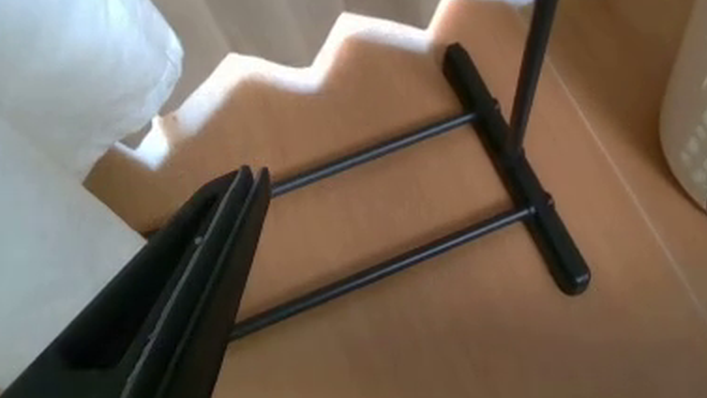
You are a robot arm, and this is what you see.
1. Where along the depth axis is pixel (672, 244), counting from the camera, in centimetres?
About 76.3 centimetres.
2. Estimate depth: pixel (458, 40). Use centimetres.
About 94.9 centimetres.
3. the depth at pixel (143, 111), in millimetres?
About 546 millimetres.
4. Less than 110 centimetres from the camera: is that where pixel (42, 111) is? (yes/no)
Yes.
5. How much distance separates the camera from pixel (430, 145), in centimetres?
About 87.5 centimetres.
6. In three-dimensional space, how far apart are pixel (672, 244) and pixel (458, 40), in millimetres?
About 441 millimetres.
